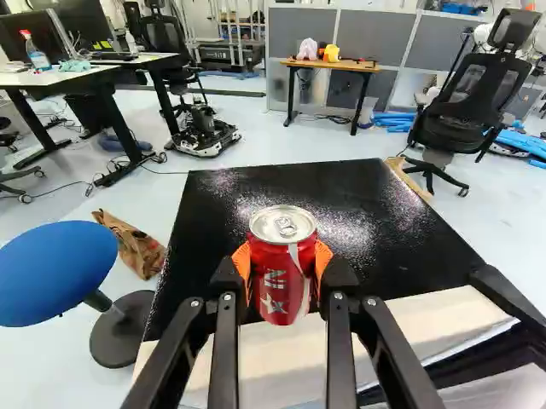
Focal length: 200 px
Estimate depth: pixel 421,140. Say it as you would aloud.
five feet

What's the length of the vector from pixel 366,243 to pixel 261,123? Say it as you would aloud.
nine feet

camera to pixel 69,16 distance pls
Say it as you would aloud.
four feet

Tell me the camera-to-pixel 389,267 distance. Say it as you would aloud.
one foot

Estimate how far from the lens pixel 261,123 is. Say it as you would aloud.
nine feet

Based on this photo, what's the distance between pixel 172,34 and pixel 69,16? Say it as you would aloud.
three feet

